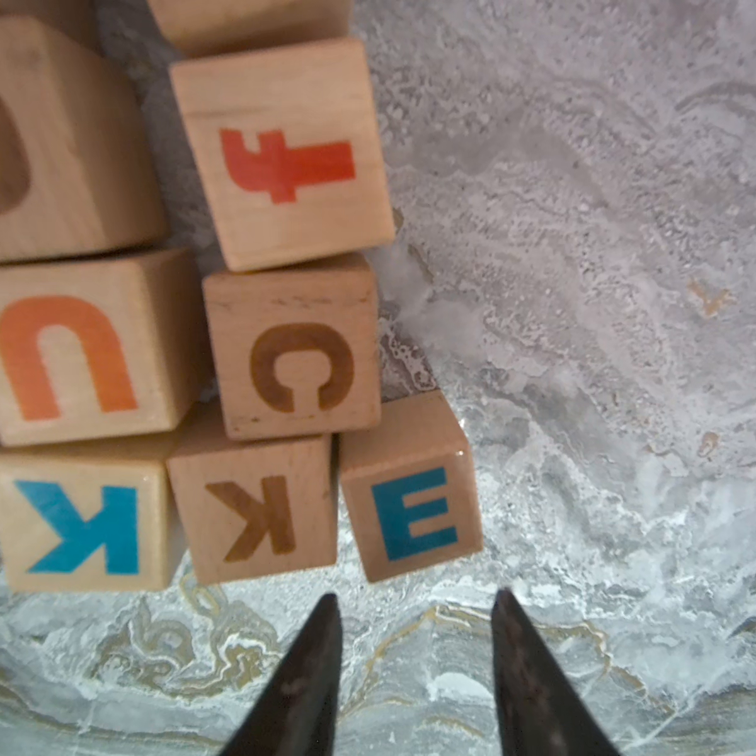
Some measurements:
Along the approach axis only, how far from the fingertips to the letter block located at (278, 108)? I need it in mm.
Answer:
14 mm
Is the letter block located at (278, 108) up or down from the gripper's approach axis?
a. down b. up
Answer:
b
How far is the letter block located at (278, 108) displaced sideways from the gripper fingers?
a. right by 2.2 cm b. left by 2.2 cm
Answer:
b
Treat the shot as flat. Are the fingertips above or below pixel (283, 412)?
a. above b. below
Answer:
b
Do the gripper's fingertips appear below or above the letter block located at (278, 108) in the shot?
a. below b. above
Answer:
a
